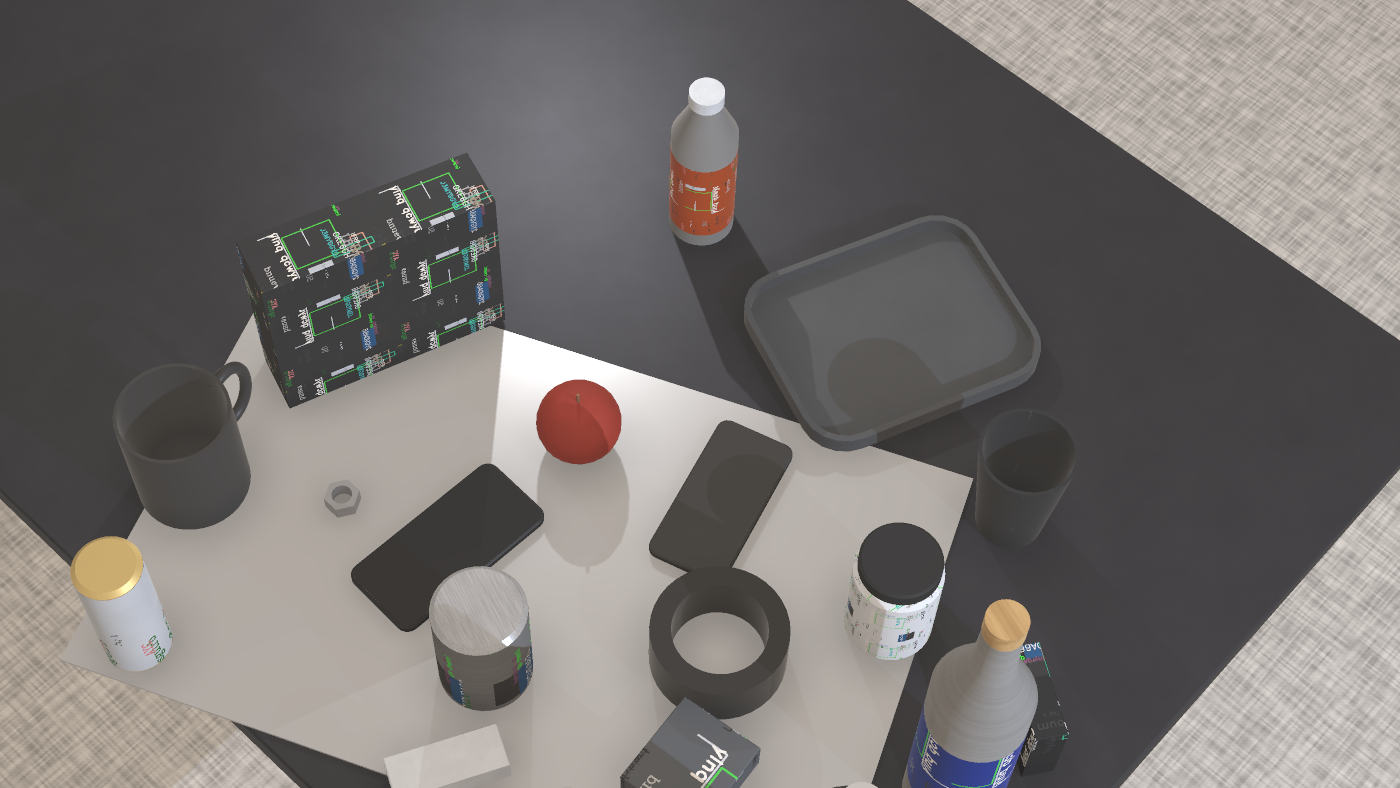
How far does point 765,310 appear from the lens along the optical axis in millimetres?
1945

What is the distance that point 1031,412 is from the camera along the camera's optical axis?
5.823 ft

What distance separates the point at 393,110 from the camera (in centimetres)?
205.6

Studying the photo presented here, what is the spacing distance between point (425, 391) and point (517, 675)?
0.983ft

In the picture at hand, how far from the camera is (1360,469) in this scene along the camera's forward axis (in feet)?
6.180

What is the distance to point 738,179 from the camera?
79.75 inches

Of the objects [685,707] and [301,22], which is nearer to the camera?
[685,707]

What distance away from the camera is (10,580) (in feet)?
8.601

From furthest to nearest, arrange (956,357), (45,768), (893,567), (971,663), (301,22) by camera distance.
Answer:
1. (45,768)
2. (301,22)
3. (956,357)
4. (893,567)
5. (971,663)

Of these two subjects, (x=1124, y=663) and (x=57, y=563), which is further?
(x=57, y=563)

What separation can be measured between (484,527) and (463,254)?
0.732 feet

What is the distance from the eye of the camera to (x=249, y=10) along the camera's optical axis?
2115mm

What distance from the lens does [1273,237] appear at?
9.624ft

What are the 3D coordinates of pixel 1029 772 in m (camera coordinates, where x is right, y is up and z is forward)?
(0.254, -0.292, 1.725)

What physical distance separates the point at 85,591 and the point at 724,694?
0.481 m

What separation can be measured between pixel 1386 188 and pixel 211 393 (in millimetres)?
1784

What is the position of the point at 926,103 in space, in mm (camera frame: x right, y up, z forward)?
(210, 270, 2078)
